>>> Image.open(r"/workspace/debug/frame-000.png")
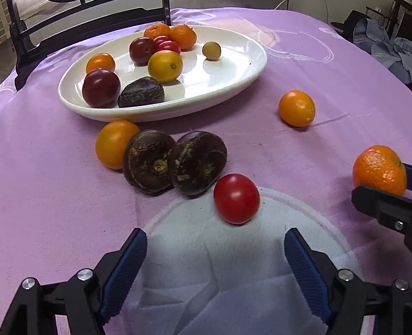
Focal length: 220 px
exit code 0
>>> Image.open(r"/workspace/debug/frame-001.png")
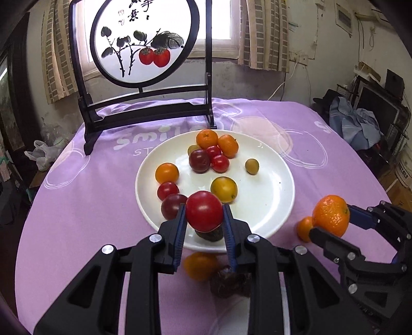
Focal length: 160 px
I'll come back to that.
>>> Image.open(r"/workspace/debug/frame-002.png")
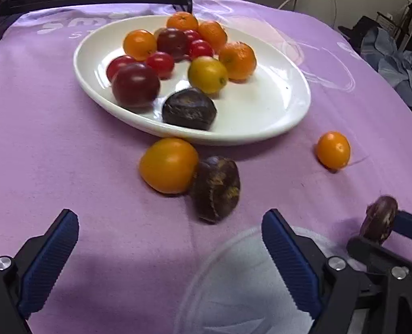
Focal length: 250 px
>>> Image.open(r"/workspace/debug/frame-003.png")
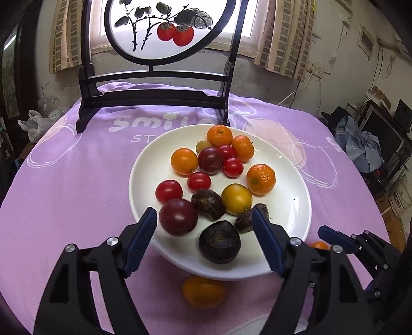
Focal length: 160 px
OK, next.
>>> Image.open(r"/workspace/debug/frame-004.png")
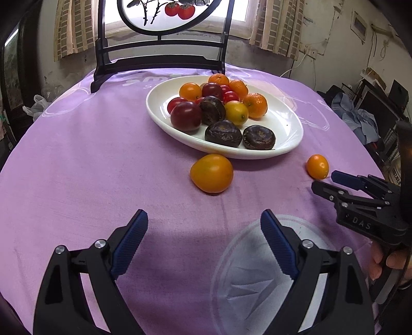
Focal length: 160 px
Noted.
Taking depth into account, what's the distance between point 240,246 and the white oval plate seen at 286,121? ~9.0 inches
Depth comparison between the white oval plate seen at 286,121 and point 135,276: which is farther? the white oval plate seen at 286,121
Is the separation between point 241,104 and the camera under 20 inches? yes
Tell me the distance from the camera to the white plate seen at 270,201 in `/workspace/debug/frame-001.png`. ~9.1 inches
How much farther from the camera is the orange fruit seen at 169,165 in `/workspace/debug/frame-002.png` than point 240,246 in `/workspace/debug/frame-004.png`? 1.1 inches
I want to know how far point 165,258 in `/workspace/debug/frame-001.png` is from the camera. ~2.7 inches
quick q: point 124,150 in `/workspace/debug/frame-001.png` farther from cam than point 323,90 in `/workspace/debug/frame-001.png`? no
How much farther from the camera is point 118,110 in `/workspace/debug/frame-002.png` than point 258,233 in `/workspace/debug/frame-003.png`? 2.5 inches
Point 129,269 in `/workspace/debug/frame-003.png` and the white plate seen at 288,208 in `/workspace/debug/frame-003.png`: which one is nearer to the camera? point 129,269 in `/workspace/debug/frame-003.png`
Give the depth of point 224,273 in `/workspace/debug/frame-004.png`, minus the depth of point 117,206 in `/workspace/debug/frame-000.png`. -1.3 inches
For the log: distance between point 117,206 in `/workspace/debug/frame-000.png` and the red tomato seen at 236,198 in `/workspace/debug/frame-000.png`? ~3.3 inches
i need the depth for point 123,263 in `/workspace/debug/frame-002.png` ~5.3 inches
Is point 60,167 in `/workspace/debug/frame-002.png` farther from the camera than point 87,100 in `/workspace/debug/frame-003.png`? no
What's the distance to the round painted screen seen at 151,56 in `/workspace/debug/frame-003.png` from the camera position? ~10.0 inches
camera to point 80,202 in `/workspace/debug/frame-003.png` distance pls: ~6.7 inches
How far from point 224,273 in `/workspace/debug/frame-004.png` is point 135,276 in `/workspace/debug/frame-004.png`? ~2.9 inches
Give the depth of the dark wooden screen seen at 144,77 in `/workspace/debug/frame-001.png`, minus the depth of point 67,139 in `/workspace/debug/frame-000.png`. 4.8 inches
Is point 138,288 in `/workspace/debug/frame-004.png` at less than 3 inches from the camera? no
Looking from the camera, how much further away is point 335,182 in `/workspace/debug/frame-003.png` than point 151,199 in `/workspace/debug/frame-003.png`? ~3.2 inches
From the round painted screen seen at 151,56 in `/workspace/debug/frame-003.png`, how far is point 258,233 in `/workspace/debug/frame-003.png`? ~13.8 inches
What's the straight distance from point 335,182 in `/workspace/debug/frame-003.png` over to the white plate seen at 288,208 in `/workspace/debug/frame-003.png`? ~7.2 inches
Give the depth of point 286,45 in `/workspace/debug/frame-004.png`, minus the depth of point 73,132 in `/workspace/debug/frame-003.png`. 14.0 inches
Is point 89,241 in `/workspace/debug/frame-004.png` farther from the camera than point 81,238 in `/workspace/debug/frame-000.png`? no
